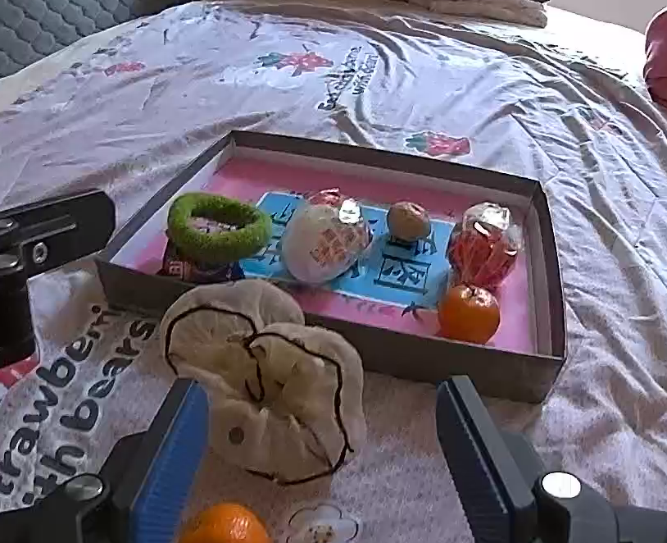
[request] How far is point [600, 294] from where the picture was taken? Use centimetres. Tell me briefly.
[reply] It's 35.2 centimetres away.
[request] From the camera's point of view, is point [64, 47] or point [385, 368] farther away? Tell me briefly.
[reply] Point [64, 47], I'd say.
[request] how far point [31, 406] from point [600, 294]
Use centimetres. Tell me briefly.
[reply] I get 40.1 centimetres.
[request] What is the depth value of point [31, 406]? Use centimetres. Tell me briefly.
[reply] Close to 24.8 centimetres.
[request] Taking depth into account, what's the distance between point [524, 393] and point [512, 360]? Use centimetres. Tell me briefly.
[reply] Best guess: 2.8 centimetres.
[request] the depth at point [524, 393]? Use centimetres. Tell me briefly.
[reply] Close to 27.5 centimetres.
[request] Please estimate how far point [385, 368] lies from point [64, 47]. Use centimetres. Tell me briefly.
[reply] They're about 95.9 centimetres apart.
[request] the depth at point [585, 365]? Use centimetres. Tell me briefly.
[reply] It's roughly 29.2 centimetres from the lens.
